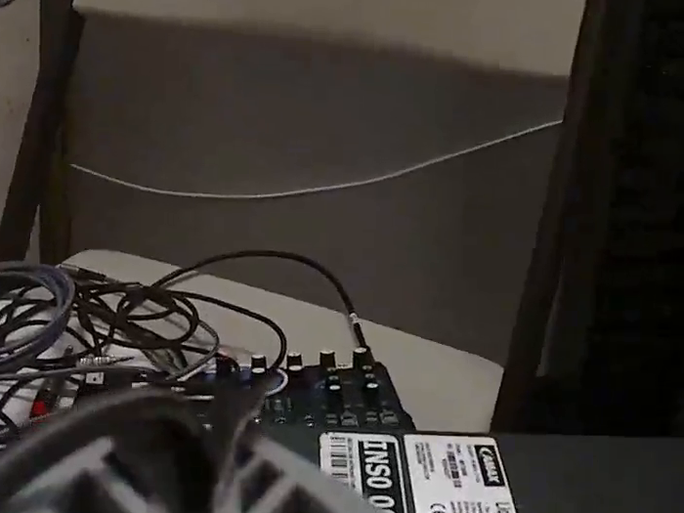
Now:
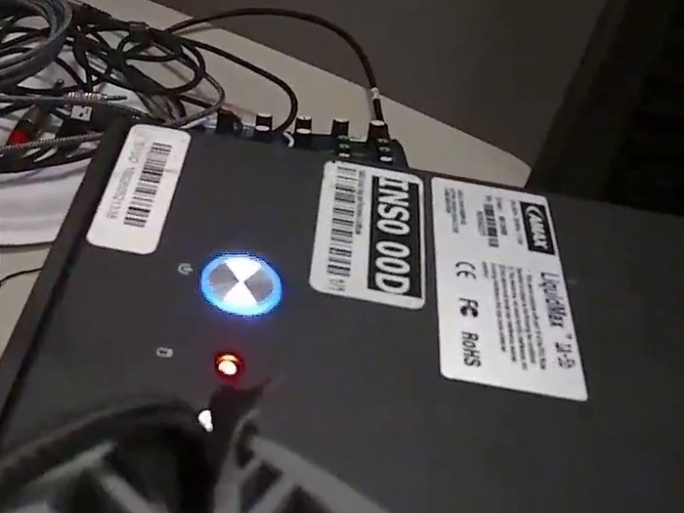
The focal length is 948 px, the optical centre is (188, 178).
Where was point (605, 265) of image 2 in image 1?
[546, 485]
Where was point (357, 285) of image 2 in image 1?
out of view
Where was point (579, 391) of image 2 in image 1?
out of view
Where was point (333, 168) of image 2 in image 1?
[327, 436]
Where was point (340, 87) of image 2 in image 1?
[322, 317]
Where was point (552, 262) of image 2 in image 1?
[504, 493]
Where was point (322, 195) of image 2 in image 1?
[321, 462]
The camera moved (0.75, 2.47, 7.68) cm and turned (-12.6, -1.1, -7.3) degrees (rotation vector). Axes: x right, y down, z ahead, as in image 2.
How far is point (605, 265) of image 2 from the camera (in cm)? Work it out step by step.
Same point in image 1: (546, 485)
Lens distortion: too large to triangulate
Depth ≈ 22.2 cm
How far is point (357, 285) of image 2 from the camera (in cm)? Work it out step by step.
Same point in image 1: out of view, so can't triangulate
Depth ≈ 21.0 cm
